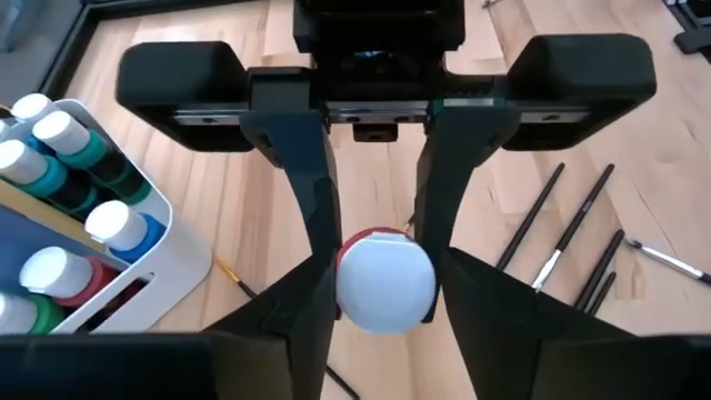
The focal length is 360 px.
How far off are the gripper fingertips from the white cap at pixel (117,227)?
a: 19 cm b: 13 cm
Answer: a
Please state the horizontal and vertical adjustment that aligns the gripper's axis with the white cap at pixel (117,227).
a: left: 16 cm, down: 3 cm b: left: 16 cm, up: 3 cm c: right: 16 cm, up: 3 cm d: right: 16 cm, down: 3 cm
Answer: a
